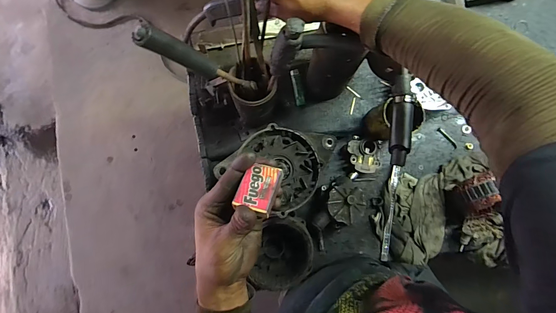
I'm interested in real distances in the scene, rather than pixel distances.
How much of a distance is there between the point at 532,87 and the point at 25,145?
232.1cm

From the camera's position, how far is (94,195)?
1459 mm

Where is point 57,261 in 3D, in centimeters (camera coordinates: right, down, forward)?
(-129.5, 61.3, 176.7)

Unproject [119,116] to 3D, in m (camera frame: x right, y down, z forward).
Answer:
(-0.833, -0.211, 1.583)

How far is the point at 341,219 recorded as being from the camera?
23.44 inches

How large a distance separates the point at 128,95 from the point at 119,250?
0.793m

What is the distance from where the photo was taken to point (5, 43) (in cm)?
189.2

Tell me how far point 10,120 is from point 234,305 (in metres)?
2.227

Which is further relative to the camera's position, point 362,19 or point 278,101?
point 278,101

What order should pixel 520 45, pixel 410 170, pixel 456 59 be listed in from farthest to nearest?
pixel 410 170 > pixel 456 59 > pixel 520 45

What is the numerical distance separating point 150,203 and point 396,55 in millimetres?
1461

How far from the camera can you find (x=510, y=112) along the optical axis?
0.796ft

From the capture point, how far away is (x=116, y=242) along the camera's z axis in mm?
1465

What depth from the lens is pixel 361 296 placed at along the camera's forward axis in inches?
15.92

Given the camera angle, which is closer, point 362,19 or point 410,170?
point 362,19

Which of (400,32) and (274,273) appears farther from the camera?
(274,273)

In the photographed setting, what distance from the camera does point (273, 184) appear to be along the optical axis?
12.04 inches

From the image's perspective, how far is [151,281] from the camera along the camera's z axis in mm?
1515

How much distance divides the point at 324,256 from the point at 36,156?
6.315 ft

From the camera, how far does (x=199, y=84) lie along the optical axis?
663mm

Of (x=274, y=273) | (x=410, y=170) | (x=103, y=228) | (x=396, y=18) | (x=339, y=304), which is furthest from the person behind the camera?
(x=103, y=228)

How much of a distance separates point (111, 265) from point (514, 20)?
1.769m

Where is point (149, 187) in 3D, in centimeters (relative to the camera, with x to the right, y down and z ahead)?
(-64.8, 15.4, 151.8)
